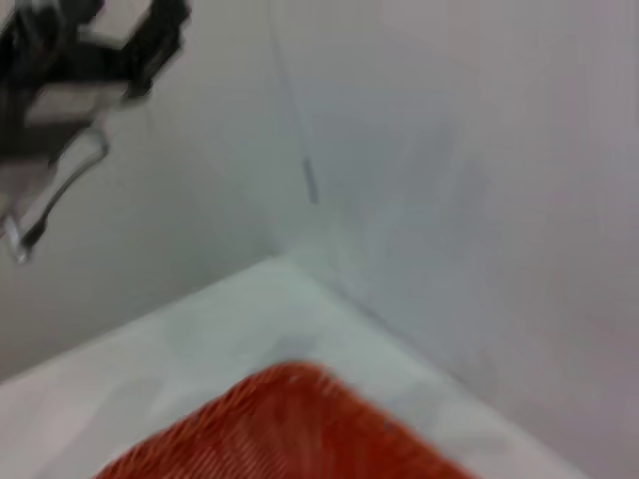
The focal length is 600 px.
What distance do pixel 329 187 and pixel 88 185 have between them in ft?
1.25

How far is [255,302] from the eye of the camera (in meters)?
0.69

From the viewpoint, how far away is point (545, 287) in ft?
1.16

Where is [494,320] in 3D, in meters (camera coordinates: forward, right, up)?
(0.413, 0.115, -0.054)

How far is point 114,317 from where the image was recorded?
33.43 inches

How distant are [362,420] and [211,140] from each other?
50.8 centimetres

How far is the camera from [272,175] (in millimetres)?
674

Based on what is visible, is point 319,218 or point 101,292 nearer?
point 319,218

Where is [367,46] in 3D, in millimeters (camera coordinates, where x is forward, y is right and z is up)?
(408, 28, 131)

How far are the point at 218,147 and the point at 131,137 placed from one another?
11.0cm

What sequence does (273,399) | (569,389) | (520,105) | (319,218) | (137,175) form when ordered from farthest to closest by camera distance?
(137,175) → (319,218) → (273,399) → (569,389) → (520,105)

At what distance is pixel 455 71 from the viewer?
34.2cm

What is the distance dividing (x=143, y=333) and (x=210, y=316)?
3.02 inches

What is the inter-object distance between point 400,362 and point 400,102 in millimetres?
241

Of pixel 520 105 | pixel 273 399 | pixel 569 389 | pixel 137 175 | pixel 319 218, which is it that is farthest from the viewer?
pixel 137 175

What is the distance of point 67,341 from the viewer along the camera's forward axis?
0.83 meters

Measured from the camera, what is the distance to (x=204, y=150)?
836 millimetres

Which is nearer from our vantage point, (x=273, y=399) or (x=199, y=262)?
(x=273, y=399)

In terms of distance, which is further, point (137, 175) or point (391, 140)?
point (137, 175)

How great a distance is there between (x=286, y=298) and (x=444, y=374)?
22.7 cm

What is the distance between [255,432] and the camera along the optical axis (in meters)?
0.43

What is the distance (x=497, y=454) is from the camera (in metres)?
0.43

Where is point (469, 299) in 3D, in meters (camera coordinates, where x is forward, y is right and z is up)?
(0.428, 0.101, -0.042)
